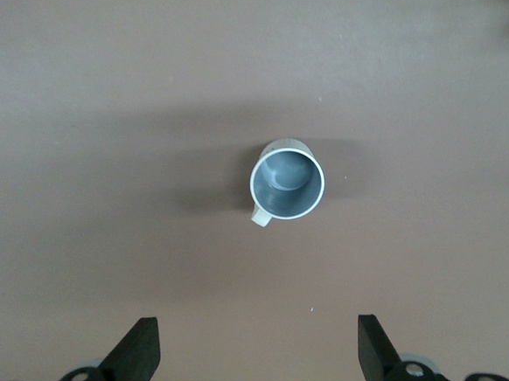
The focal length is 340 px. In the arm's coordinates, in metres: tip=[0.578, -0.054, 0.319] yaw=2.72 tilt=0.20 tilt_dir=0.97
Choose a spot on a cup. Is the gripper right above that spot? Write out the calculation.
Cup: at (286, 183)
Spot straight below the gripper: (280, 170)
Gap right in the picture ≈ 0.008 m
Gap up in the picture ≈ -0.020 m
Picture right, in the arm's axes = (cos(yaw), sin(yaw)) = (cos(2.72), sin(2.72)) = (-0.912, 0.409)
Picture up, in the arm's axes = (-sin(yaw), cos(yaw)) = (-0.409, -0.912)
Move = gap right × picture right + gap up × picture up = 0.008 × (-0.912, 0.409) + (-0.020) × (-0.409, -0.912) = (0.001, 0.022) m
Target = tip + move = (0.578, -0.054) + (0.001, 0.022) = (0.579, -0.032) m
Distance to move = √(0.001² + 0.022²) = 0.022 m
Lined up (within 0.02 m)? 0.022 ≥ 0.02, so no
